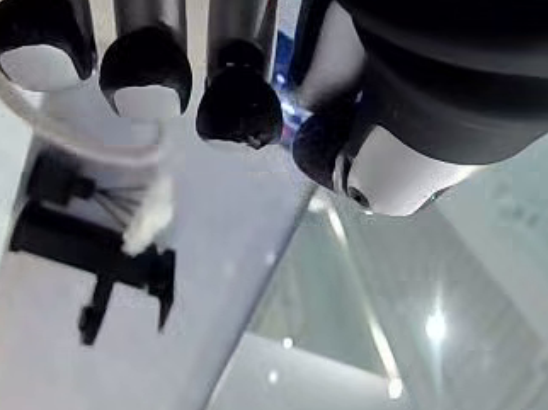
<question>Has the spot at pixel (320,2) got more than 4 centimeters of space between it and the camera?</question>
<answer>Yep.</answer>
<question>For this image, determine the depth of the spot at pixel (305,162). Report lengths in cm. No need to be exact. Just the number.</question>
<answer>12</answer>
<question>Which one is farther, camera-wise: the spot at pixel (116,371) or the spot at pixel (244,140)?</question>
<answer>spot at pixel (116,371)</answer>
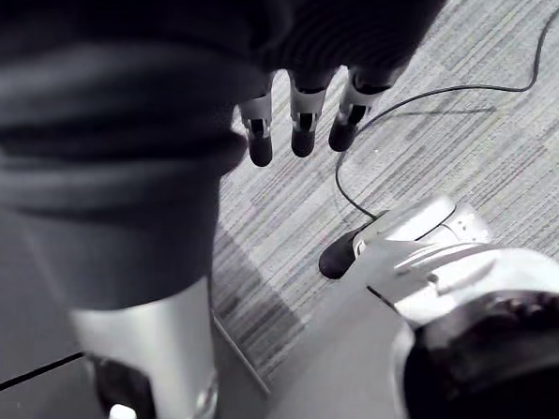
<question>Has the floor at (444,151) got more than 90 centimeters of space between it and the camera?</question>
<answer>Nope.</answer>
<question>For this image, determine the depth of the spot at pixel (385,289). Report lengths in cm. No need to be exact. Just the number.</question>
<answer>13</answer>
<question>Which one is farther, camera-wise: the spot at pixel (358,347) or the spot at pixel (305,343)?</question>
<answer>spot at pixel (305,343)</answer>
